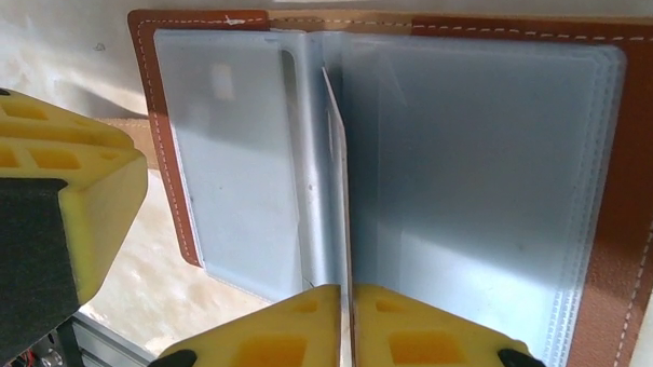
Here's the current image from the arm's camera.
Is the open reddish-brown leather card holder seen at [637, 205] within a radius of 0.11 metres around the gripper fingertips? (Y/N)
=> Y
